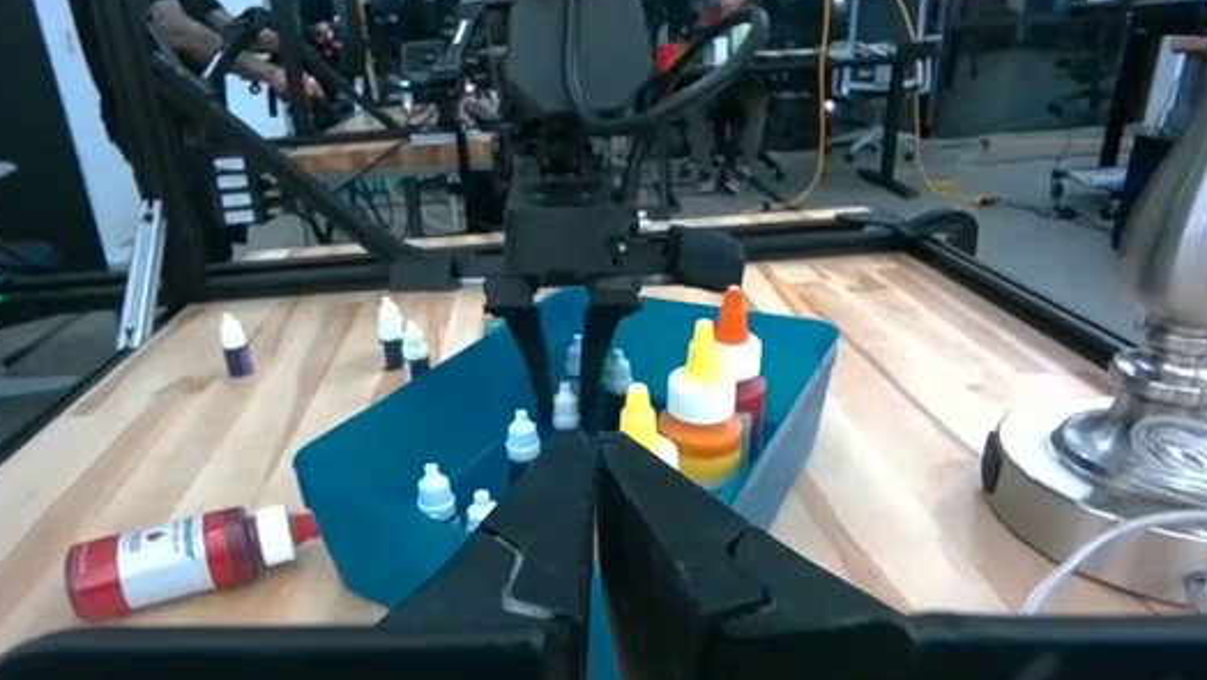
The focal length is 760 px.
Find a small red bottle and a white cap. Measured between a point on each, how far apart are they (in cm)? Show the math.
Small red bottle: pixel (139, 568), depth ≈ 33.1 cm
White cap: pixel (431, 489), depth ≈ 34.6 cm
Difference across the image ≈ 13.1 cm
Depth difference = 34.6 - 33.1 = 1.5 cm
Straight-line distance = √(difference across the image² + depth difference²) = √(13.1² + 1.5²) = 13.2 cm
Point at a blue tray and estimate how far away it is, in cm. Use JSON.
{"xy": [436, 420], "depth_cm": 40.8}
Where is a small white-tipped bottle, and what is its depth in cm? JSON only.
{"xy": [565, 402], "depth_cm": 42.1}
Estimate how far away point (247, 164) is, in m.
0.724
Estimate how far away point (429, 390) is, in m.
0.404
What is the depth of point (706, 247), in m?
0.383
